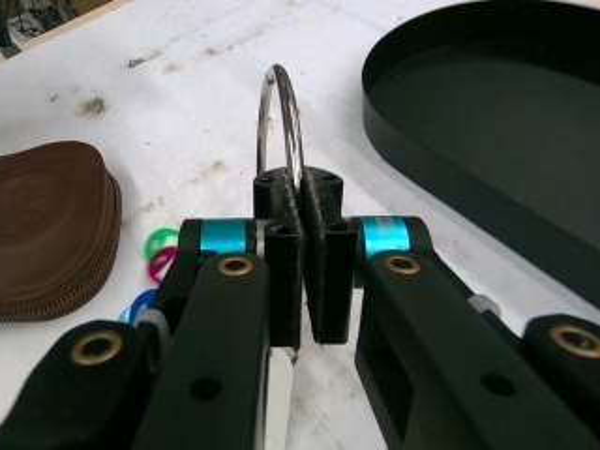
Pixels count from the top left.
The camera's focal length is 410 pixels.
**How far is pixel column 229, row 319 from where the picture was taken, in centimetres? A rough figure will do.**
6

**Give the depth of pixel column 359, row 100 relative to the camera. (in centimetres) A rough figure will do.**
28

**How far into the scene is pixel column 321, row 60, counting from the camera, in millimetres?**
320

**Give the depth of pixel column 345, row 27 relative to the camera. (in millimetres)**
347

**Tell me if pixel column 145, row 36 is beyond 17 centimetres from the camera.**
yes

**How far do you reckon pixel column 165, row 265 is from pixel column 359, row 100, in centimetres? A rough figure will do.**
17

